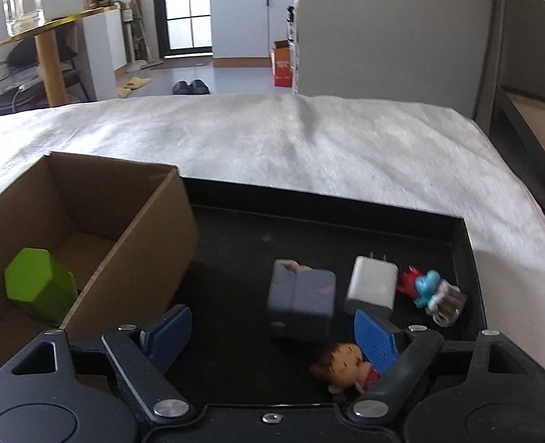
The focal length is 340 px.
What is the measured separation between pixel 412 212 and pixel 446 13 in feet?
4.576

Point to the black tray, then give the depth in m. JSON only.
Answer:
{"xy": [352, 206], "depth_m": 0.307}

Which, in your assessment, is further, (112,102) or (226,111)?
(112,102)

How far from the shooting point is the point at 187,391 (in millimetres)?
197

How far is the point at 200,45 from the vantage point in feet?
9.476

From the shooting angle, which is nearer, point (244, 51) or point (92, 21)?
point (92, 21)

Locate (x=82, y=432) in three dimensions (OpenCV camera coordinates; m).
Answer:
(-0.033, 0.036, 0.043)

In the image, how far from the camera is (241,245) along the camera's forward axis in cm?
30.5

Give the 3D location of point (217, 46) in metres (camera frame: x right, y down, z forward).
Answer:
(-0.446, -1.440, 2.489)

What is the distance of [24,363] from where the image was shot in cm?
6.4

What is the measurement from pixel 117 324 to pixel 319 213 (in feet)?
0.688

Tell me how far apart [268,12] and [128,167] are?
254.1 centimetres

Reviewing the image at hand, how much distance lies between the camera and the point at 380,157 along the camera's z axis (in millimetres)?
446

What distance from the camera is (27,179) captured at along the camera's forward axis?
237 millimetres

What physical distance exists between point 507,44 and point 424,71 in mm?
889

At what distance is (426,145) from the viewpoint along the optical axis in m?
0.466

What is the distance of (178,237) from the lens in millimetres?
238

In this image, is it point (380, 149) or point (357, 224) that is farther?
point (380, 149)

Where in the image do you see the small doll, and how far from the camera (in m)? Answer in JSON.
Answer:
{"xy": [347, 368], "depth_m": 0.187}
